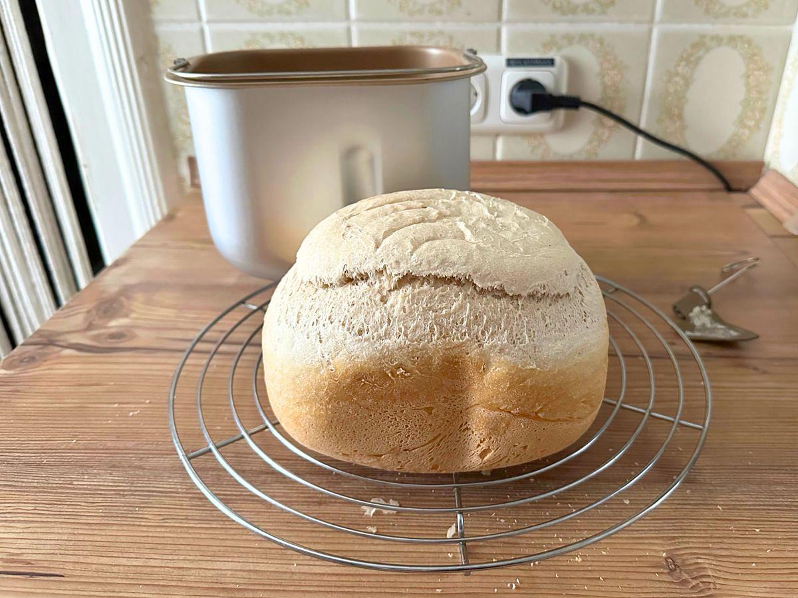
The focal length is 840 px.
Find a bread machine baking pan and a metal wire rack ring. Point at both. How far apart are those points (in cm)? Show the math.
Bread machine baking pan: pixel (318, 137), depth ≈ 55.1 cm
Metal wire rack ring: pixel (455, 484), depth ≈ 42.3 cm
Gap across the image ≈ 21.4 cm
Depth gap = 55.1 − 42.3 = 12.8 cm
Distance = √(gap across the image² + depth gap²) = √(21.4² + 12.8²) = 24.9 cm
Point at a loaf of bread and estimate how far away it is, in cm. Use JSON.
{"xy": [435, 335], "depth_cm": 42.2}
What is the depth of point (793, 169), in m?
0.755
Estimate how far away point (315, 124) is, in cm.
54.7
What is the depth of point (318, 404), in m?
0.433
